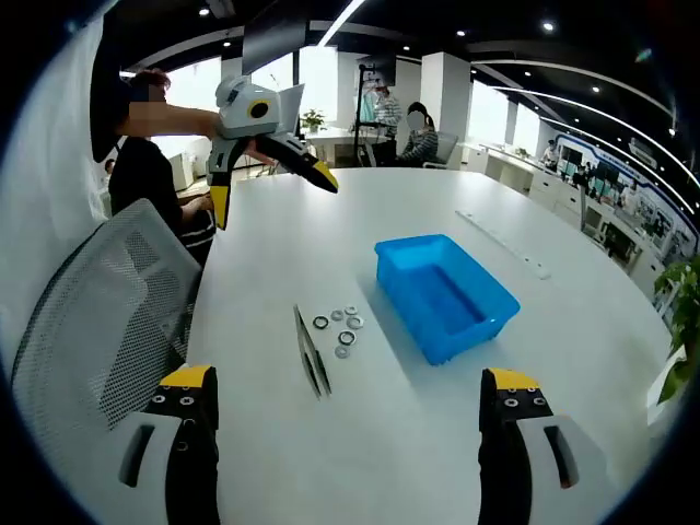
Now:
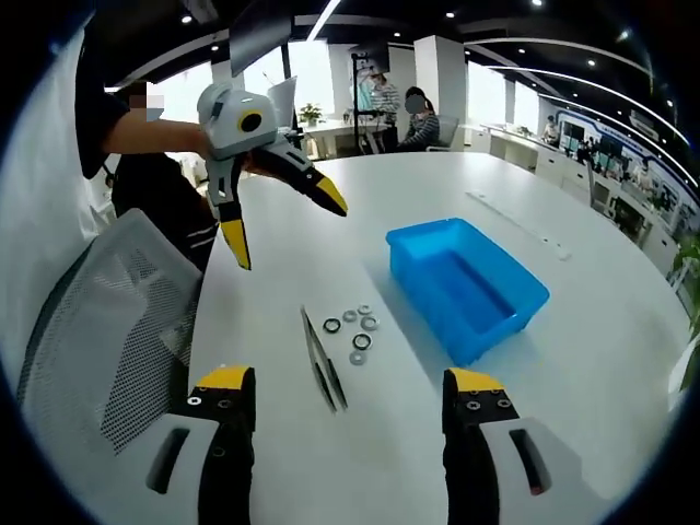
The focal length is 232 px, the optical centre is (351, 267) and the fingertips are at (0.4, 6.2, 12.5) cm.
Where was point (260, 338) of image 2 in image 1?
[254, 330]
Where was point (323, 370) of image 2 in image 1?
[311, 360]
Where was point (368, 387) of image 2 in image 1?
[350, 378]
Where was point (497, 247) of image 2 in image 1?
[475, 263]
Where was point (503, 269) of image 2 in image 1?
[480, 284]
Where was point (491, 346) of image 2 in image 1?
[462, 350]
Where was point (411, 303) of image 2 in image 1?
[394, 308]
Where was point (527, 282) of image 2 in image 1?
[501, 296]
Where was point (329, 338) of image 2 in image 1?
[318, 333]
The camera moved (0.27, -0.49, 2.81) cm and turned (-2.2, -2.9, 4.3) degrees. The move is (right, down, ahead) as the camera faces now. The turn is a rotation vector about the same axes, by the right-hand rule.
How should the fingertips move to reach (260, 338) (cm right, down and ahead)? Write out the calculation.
Match in image 1: (254, 330)
Lens distortion: too large to triangulate
Estimated depth: about 21.9 cm
Right of the camera: about -9.4 cm
Down from the camera: about 7.4 cm
From the fingertips = (right, down, depth) - fingertips = (-9.4, 7.4, 21.9) - (0.4, 6.2, 12.5) = (-9.8, 1.2, 9.4) cm
Between the fingers? no
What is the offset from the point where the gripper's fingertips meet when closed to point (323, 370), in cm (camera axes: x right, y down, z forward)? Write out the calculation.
Match in image 1: (311, 360)
Lens distortion: small
With the camera's turn undone = (311, 360) rotated by (2.2, 2.9, -4.3) degrees = (330, 351)
Disparity in y = 351 - 370 = -19 px
Pixels from centre = 351 - 267 = 84 px
Depth = (focal length * move down - pixels from centre * move ahead) / disparity = (232 * (-0.49) - 84 * 2.81) / (-19) = (-113.68 - 236.04) / (-19) = -349.72 / (-19) = 18.4 cm
Right of the camera: about -2.4 cm
Down from the camera: about 8.9 cm
From the fingertips = (right, down, depth) - fingertips = (-2.4, 8.9, 18.4) - (0.4, 6.2, 12.5) = (-2.8, 2.7, 5.9) cm
Between the fingers? no
